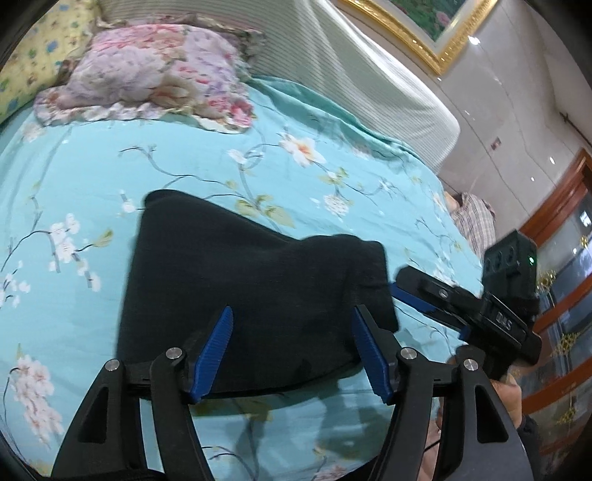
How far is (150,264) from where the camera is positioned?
0.413 feet

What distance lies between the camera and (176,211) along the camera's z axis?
0.498 ft

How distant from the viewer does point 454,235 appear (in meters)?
0.582

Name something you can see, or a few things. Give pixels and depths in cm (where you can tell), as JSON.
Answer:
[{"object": "black pants", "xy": [241, 296], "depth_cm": 13.7}, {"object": "bed", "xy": [93, 192]}]

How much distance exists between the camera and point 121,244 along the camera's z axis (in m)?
0.181

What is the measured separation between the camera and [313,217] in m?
0.332

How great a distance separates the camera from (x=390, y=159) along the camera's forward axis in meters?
0.625

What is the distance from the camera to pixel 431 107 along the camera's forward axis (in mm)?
610

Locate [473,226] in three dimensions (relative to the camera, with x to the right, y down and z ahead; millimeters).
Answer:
(1231, -147, 1176)

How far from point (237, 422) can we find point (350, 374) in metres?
0.127

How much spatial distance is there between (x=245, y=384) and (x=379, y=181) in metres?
0.507

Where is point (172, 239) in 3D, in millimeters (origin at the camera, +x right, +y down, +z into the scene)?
(-79, -6, 139)

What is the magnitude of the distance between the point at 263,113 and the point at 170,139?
240 millimetres

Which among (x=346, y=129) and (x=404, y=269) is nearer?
(x=404, y=269)

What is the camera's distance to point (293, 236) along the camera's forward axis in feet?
0.958

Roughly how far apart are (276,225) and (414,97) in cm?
71.3

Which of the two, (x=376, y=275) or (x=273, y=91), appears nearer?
(x=376, y=275)

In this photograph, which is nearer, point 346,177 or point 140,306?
point 140,306
